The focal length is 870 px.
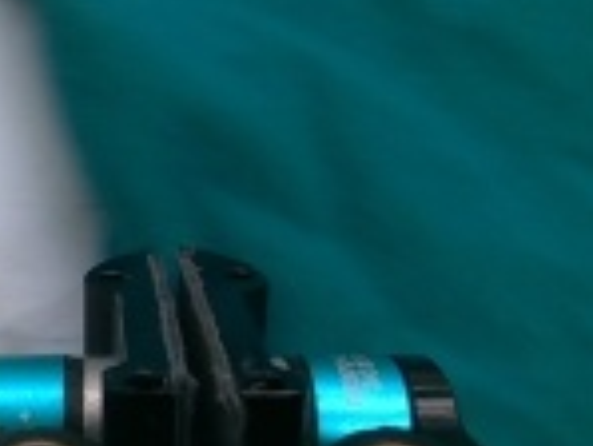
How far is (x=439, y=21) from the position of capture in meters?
0.151

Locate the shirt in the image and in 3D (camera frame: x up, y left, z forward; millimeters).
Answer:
(543,101), at (18, -37, 148)

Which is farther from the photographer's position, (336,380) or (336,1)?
(336,1)

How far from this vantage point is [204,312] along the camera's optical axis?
3.59 inches

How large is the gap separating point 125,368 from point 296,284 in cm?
3.5

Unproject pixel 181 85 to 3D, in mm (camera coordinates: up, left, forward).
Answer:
(21, 18, 135)

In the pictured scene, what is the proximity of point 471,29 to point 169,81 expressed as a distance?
5.0cm

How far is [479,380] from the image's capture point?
0.111 meters

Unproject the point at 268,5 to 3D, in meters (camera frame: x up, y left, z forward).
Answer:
(0.035, 0.005, 0.146)

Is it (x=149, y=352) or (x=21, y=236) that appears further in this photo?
(x=21, y=236)

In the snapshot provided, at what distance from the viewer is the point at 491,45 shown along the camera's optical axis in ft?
0.495

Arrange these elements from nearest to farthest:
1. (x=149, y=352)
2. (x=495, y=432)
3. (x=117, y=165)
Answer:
(x=149, y=352) → (x=495, y=432) → (x=117, y=165)

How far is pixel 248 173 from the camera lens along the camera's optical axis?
11.8 centimetres

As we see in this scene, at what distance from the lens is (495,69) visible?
0.149 meters

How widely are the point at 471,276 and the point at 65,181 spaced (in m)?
0.058

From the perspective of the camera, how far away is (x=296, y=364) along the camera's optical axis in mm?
88

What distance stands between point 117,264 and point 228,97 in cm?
3.3

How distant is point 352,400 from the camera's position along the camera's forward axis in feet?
0.282
